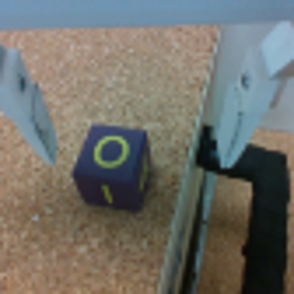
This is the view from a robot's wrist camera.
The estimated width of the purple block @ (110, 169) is 1.4 inches.
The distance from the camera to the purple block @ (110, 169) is 7.7 inches.
